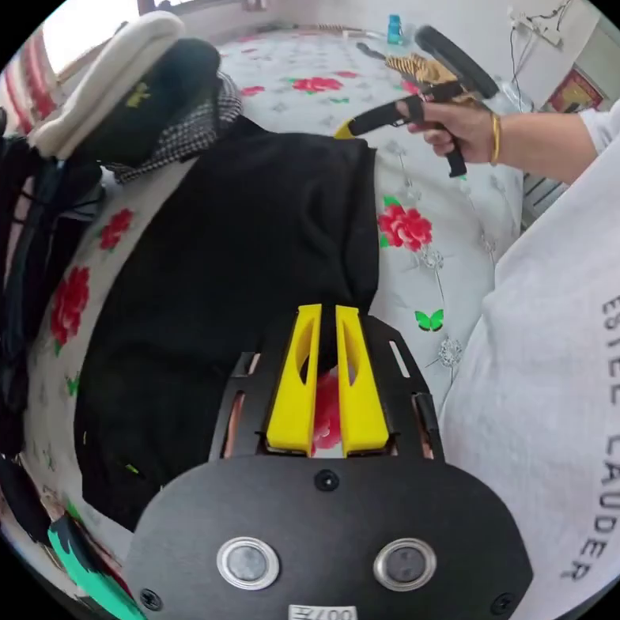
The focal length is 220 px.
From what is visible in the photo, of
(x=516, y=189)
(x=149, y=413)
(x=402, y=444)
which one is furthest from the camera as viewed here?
(x=516, y=189)

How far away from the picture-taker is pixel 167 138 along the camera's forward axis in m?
0.310

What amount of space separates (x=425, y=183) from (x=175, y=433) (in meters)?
0.506

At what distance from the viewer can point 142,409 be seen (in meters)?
0.204

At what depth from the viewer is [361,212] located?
11.09 inches

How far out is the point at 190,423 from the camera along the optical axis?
0.204 metres

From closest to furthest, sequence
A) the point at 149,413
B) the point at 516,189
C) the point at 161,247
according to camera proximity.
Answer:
the point at 149,413, the point at 161,247, the point at 516,189

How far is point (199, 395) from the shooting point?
21.3cm

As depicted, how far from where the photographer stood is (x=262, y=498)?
0.043 metres

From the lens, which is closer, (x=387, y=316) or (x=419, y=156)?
(x=387, y=316)

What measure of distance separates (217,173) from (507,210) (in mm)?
525

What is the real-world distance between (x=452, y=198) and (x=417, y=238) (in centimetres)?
13.5

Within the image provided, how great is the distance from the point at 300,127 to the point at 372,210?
0.274 metres

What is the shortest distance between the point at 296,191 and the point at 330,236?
0.084 m

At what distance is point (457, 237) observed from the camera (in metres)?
0.277

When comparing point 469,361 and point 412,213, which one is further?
point 412,213

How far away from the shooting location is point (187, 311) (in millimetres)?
236

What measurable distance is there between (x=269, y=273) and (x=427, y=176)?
0.327m

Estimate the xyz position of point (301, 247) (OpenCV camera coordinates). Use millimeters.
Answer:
(-11, -75, 259)

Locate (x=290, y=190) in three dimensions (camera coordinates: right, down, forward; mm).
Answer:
(-29, -160, 276)

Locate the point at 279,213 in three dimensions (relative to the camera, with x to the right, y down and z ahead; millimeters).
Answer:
(-40, -123, 268)

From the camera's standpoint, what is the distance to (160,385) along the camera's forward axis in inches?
8.37

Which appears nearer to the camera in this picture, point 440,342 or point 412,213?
point 440,342
